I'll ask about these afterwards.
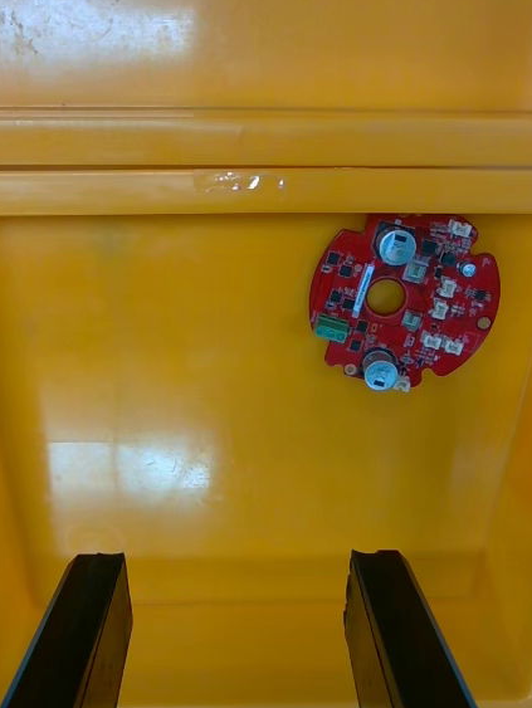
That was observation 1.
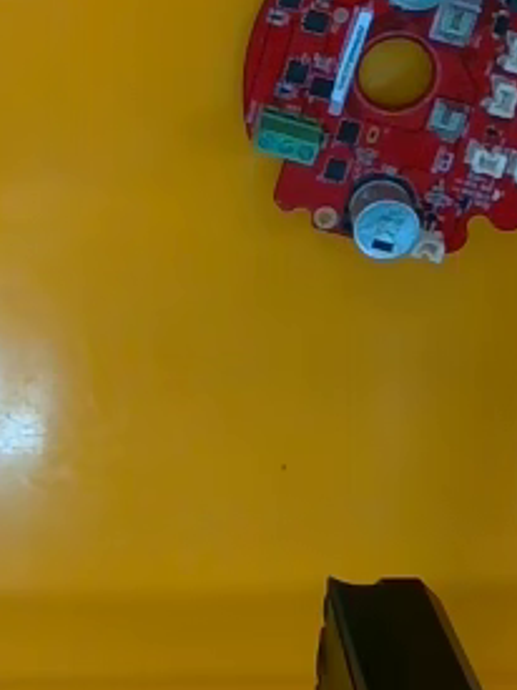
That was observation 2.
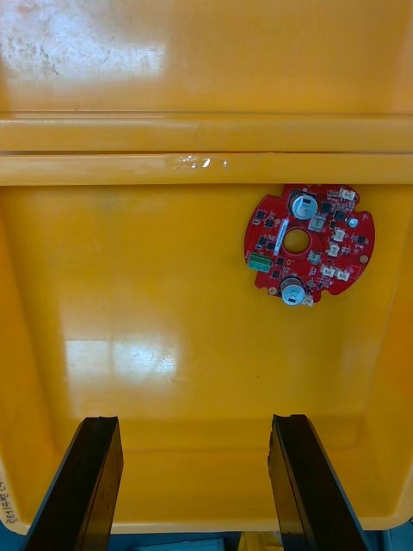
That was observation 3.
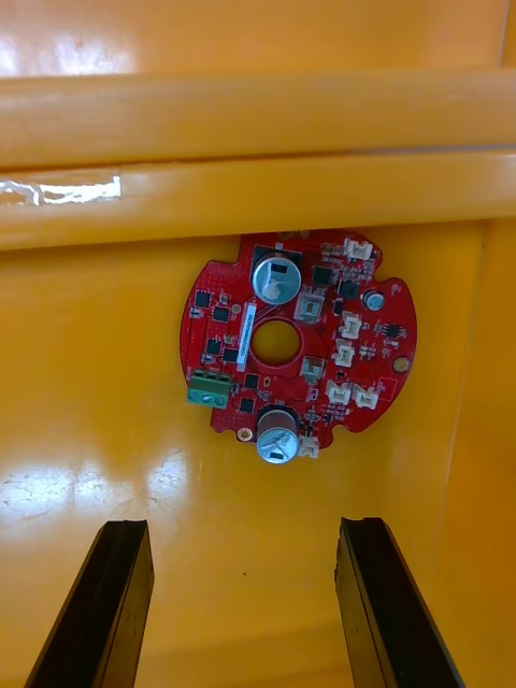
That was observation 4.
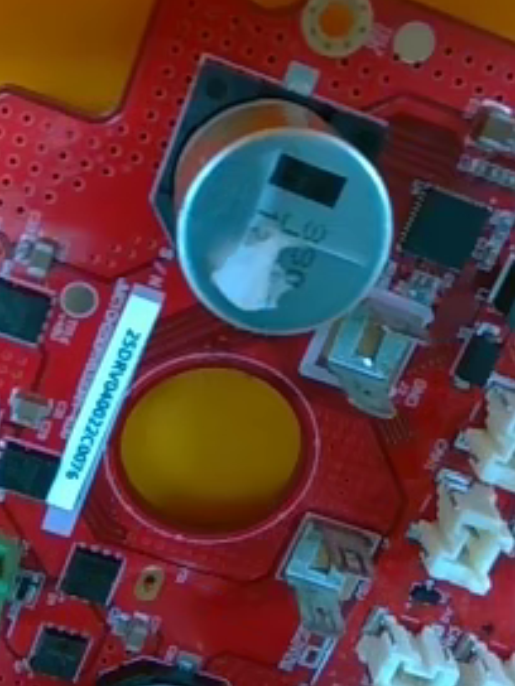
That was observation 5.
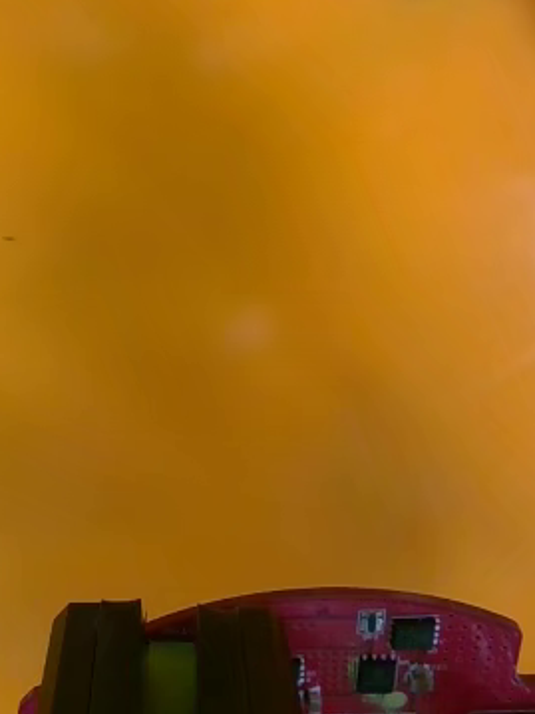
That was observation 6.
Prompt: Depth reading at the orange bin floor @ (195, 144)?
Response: 0.133 meters

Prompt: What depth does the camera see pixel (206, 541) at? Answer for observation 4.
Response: 0.206 meters

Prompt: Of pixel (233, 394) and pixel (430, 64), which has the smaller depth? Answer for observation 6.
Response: Pixel (430, 64)

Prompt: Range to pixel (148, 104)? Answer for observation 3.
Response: 0.217 meters

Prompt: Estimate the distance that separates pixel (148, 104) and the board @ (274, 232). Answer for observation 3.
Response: 0.121 meters

